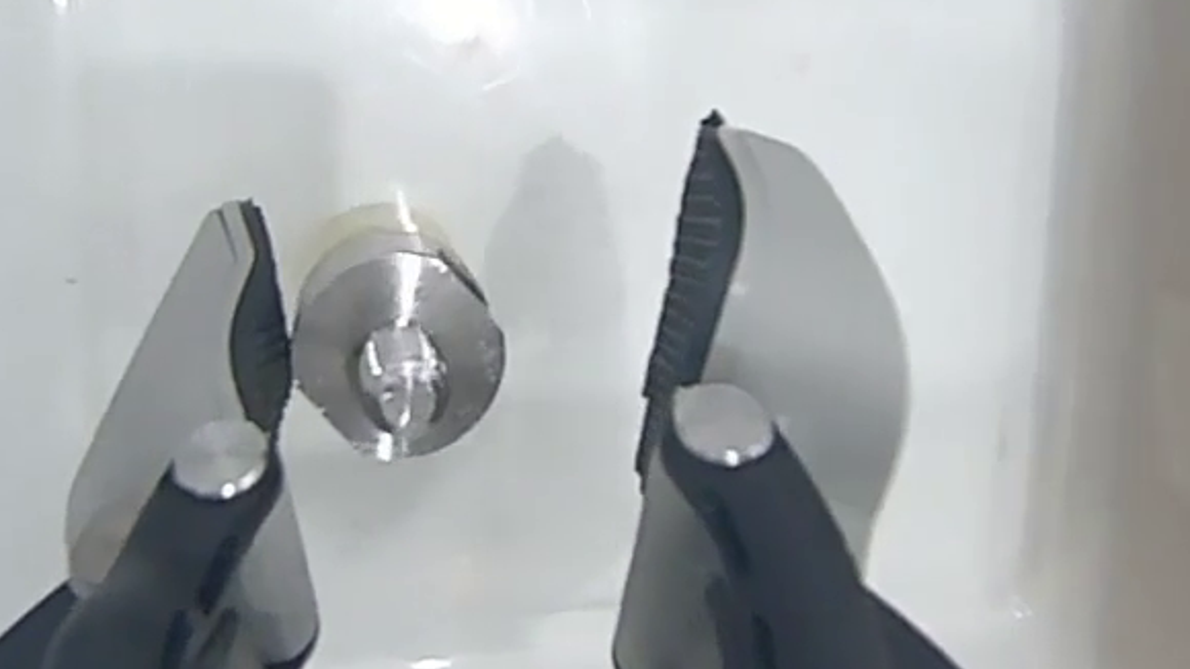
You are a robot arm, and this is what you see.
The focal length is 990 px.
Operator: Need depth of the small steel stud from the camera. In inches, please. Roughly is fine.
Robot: about 4 inches
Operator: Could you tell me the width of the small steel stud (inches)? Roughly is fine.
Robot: about 1 inch
